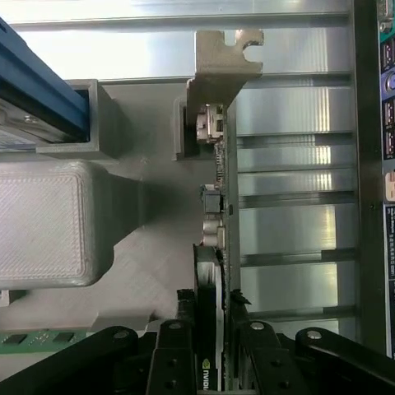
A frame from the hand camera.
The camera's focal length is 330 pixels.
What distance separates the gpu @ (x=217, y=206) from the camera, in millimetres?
145 millimetres

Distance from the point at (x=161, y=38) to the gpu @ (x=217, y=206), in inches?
5.3 inches

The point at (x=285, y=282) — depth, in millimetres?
221 millimetres

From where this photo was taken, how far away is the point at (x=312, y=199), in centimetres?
22.0 centimetres

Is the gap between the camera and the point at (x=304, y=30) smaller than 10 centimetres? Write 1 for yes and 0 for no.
0

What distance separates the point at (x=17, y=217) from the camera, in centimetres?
6.9 centimetres

